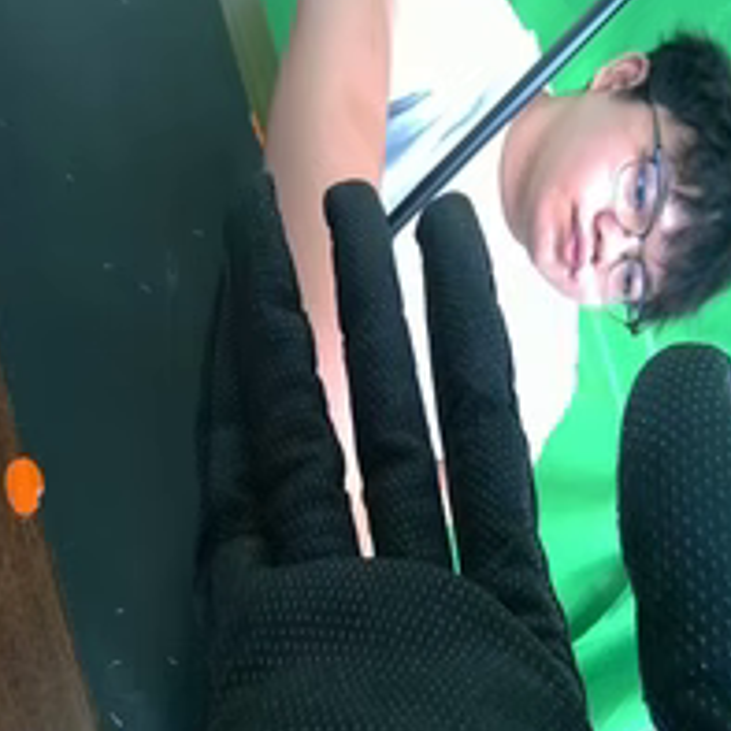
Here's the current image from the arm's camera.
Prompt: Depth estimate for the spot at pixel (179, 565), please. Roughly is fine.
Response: Around 21 centimeters.

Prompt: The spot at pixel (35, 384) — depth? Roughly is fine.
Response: Around 17 centimeters.

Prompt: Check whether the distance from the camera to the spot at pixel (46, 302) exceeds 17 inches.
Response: Nope.

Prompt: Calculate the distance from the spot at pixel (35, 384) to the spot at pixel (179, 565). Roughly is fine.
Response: Around 8 centimeters.

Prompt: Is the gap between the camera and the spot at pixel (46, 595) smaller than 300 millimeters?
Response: Yep.

